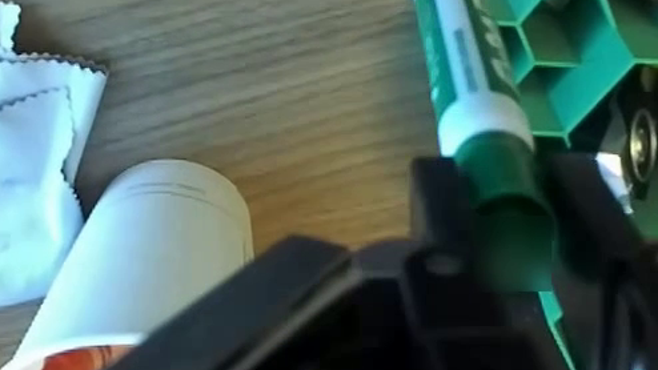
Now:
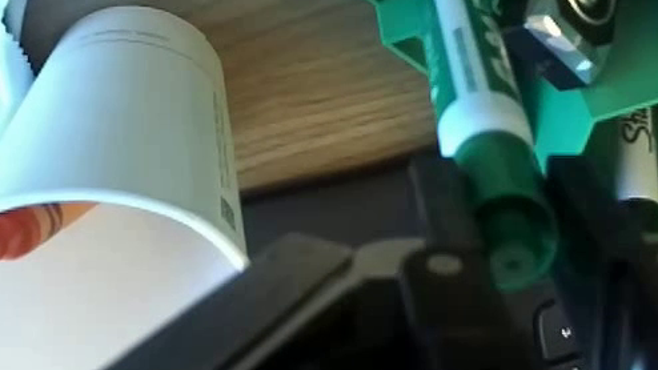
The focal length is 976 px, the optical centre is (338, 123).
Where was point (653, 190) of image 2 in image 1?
hidden
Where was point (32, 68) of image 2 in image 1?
[82, 211]
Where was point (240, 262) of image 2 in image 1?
out of view
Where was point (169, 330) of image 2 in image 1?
on the gripper
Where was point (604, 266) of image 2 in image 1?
on the gripper
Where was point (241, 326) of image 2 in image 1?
on the gripper
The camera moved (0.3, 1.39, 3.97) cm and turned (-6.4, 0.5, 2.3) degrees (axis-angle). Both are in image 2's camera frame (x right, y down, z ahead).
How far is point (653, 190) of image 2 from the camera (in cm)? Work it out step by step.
Same point in image 1: hidden, so can't triangulate
Depth by eye ≈ 25.5 cm
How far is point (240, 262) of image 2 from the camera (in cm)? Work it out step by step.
Same point in image 1: out of view, so can't triangulate
Depth by eye ≈ 23.8 cm
